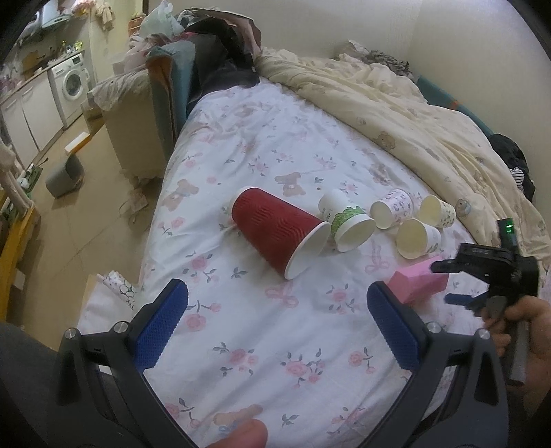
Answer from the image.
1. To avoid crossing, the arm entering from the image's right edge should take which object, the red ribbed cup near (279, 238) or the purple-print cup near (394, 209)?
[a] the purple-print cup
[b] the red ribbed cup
[a]
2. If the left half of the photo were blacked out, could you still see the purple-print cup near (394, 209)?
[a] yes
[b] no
[a]
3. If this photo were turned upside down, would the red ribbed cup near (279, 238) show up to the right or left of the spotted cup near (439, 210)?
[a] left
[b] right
[b]
